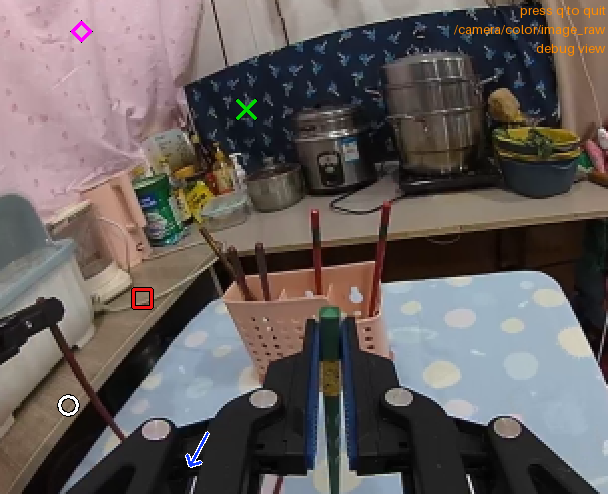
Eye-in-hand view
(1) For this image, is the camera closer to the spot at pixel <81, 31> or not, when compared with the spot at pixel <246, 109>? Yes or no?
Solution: Yes
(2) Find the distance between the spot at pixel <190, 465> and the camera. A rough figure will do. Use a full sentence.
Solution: Seen from the camera, the spot at pixel <190, 465> lies at a depth of 64 mm.
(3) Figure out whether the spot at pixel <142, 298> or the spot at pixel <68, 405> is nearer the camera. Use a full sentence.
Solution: Out of the spot at pixel <68, 405> and the spot at pixel <142, 298>, closest to the camera is the spot at pixel <68, 405>.
